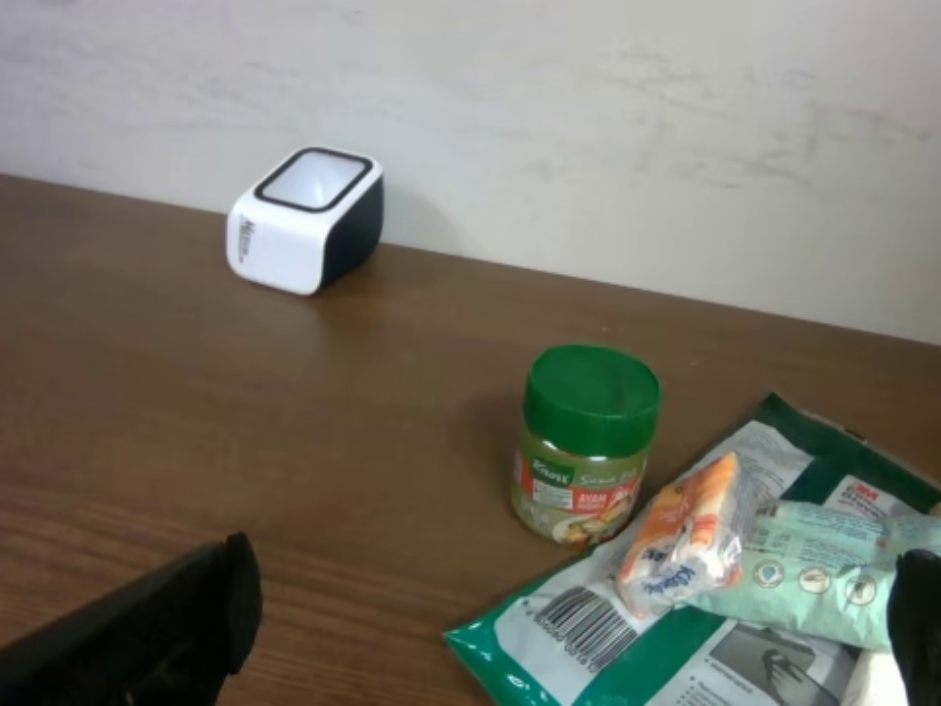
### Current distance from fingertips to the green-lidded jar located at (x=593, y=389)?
20.4 cm

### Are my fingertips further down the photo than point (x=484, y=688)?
no

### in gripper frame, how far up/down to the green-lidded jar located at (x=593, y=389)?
6.9 cm down

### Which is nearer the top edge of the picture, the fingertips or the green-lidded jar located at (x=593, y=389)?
the green-lidded jar located at (x=593, y=389)

